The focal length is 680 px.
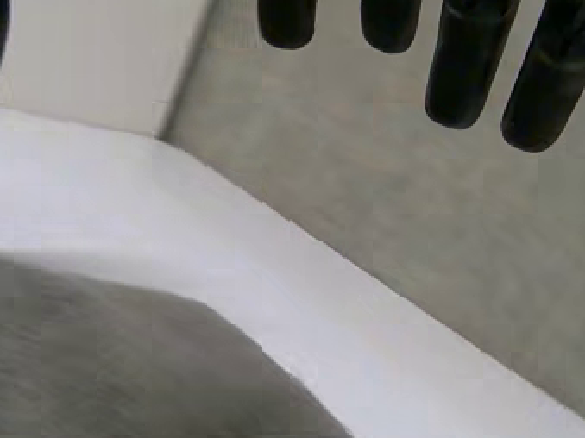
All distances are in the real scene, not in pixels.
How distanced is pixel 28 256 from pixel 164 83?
1.745 feet

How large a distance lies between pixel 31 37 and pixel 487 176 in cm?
50.1

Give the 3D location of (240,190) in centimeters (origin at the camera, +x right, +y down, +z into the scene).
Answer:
(-6.5, -3.4, 85.6)

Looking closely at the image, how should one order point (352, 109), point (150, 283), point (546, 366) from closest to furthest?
point (150, 283), point (546, 366), point (352, 109)

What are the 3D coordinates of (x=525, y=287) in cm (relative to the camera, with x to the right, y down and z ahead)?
(21.9, 6.5, 64.8)

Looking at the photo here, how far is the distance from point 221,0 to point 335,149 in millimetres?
277

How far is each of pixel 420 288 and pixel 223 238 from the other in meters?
0.220

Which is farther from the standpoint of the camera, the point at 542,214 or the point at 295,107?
the point at 295,107

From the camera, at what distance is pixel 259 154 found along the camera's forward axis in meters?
0.858

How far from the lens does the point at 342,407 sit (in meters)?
0.410

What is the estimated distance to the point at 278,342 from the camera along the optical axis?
0.462 meters

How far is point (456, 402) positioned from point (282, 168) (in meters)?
0.410

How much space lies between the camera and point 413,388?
1.611 feet

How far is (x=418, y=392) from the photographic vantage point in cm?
48.9

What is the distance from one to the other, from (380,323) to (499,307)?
0.137 meters

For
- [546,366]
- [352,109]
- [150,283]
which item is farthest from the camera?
[352,109]

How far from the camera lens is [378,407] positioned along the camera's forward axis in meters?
0.434

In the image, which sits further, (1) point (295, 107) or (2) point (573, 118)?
(1) point (295, 107)

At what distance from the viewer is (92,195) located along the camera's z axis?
1.928ft

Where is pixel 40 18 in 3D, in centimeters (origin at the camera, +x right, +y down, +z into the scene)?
(-27.2, -21.6, 74.2)

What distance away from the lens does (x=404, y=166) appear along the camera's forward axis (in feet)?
2.414

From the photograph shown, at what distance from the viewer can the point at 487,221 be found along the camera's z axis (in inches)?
26.60
